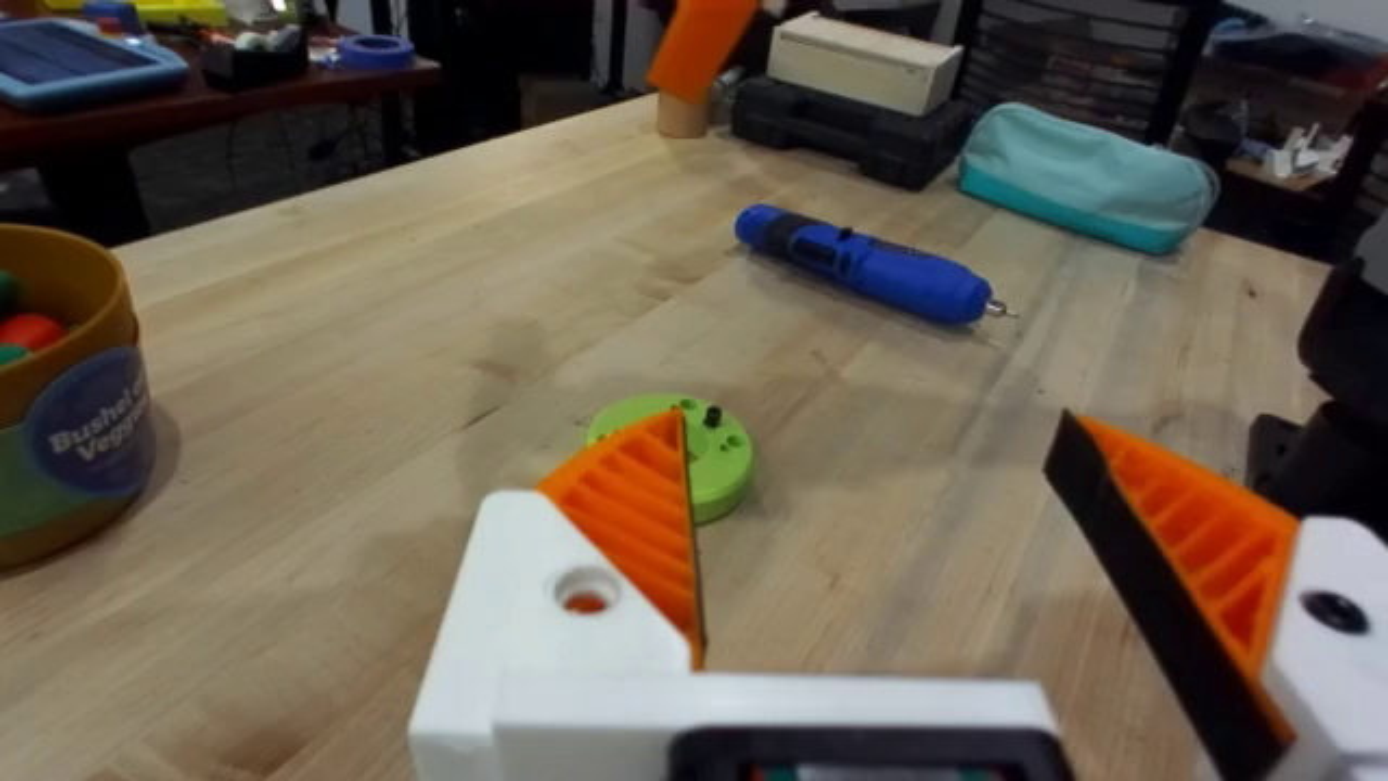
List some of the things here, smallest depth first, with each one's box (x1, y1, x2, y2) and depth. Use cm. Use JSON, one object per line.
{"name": "brown bucket", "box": [0, 226, 154, 568], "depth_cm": 30.9}
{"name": "green round plastic disc", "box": [588, 393, 755, 525], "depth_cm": 40.8}
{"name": "blue electric screwdriver", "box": [735, 204, 1015, 323], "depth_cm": 57.1}
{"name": "teal pencil case", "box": [959, 104, 1219, 254], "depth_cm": 79.1}
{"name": "black plastic case", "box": [731, 76, 976, 191], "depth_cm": 81.5}
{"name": "beige box", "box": [768, 13, 963, 115], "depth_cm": 83.5}
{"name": "blue tape roll", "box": [336, 35, 414, 69], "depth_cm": 132.1}

